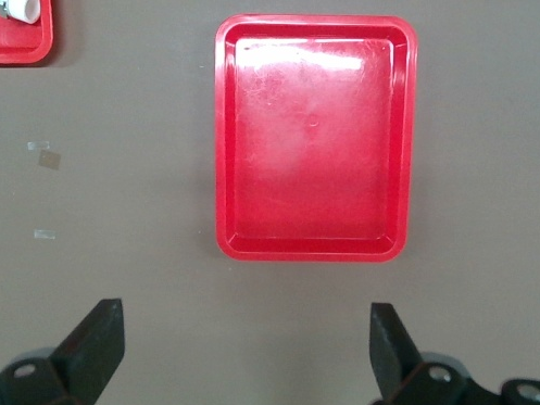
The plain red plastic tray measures 10.4 inches across.
